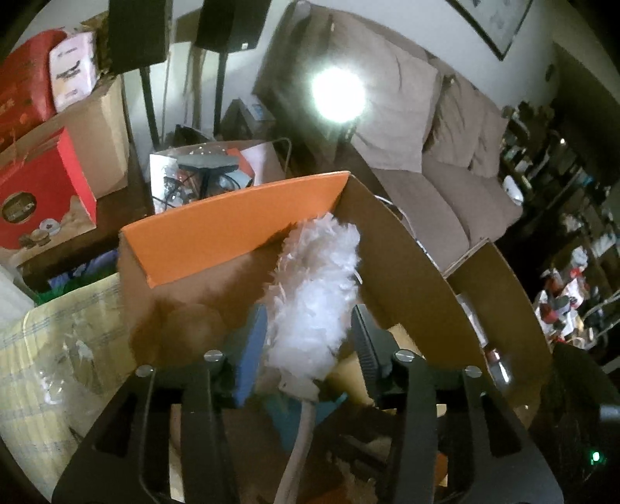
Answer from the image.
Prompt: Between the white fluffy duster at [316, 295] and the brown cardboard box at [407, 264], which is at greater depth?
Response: the brown cardboard box

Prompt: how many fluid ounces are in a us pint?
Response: there are 16 us fluid ounces in a us pint.

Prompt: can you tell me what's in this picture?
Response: a two-fingered gripper is reaching over an open box with a fluffy white duster in it, in a cluttered room with a couch and a bright light behind.

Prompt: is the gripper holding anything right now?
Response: it doesn't look like it's gripping anything, though a fluffy white duster is between its open fingers.

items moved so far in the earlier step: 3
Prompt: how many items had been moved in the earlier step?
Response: 3 items had been moved.

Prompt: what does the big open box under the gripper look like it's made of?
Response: it looks like it's made of cardboard.

